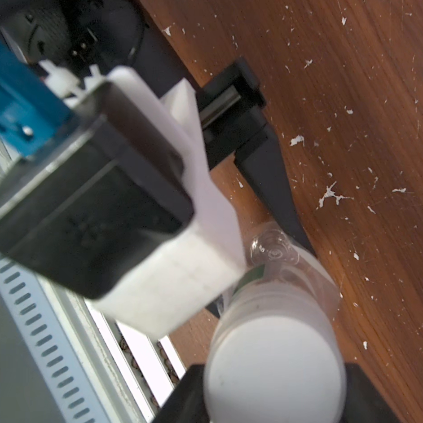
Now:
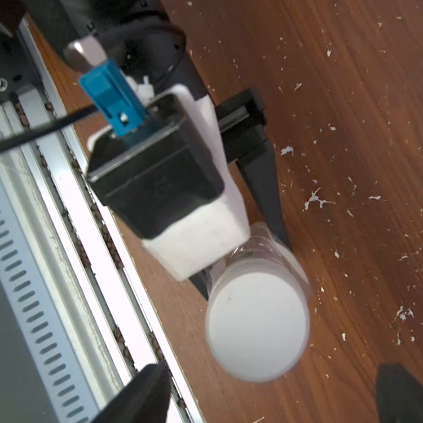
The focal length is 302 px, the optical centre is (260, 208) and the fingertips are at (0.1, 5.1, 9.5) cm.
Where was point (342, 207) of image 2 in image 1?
[362, 203]
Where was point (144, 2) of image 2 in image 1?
out of view
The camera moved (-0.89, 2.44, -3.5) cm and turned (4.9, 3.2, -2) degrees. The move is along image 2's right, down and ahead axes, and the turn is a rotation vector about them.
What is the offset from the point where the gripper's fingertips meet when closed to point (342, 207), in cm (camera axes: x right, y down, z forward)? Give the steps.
Match in image 1: (362, 203)
Lens distortion: small
With the camera's turn undone = (362, 203) rotated by (-4.9, -3.2, 2) degrees = (343, 232)
Disparity in y = 232 - 207 = 25 px
Pixels from centre = 232 - 208 = 24 px
Depth = (focal length * move down - pixels from centre * move ahead) / disparity = (302 * 2.44 - 24 * (-3.5)) / 25 = (736.88 - (-84)) / 25 = 820.88 / 25 = 32.8 cm
Right of the camera = (x - centre x) * depth / focal length = (342 - 260) * 32.8 / 302 = 8.9 cm
Down from the camera = (y - centre y) * depth / focal length = (207 - 208) * 32.8 / 302 = -0.1 cm
From the fingertips = (right, down, depth) - fingertips = (8.9, -0.1, 32.8) - (0.1, 5.1, 9.5) = (8.8, -5.2, 23.3) cm
Between the fingers? no
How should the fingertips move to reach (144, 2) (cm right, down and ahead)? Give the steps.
Match in image 1: out of view, so can't triangulate
Depth by eye ~ 15.8 cm
Right of the camera ~ -6.1 cm
Down from the camera ~ -10.1 cm
From the fingertips = (right, down, depth) - fingertips = (-6.1, -10.1, 15.8) - (0.1, 5.1, 9.5) = (-6.2, -15.2, 6.3) cm
Between the fingers? no
